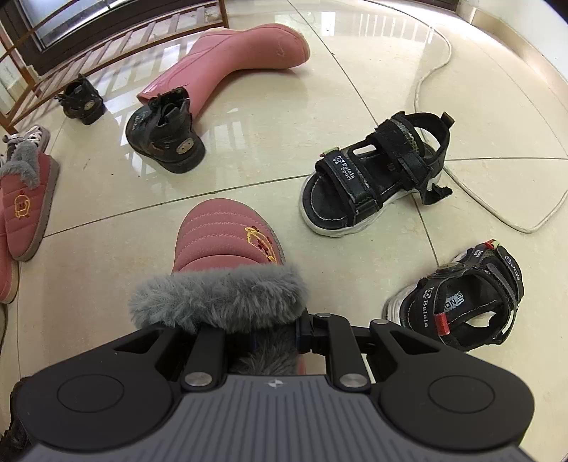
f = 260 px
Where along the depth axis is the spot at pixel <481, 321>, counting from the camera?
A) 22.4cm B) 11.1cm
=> A)
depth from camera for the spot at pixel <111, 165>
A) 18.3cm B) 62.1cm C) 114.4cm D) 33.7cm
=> D)
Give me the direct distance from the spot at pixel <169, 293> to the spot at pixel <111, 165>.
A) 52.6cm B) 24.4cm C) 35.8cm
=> C)
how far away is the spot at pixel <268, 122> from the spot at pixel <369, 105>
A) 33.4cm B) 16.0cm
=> B)
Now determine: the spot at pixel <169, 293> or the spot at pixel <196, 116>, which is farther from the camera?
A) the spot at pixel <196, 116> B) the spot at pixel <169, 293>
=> A)
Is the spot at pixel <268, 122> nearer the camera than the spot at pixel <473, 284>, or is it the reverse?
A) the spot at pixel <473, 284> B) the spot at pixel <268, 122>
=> A)
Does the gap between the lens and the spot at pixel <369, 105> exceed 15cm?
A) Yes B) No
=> A)
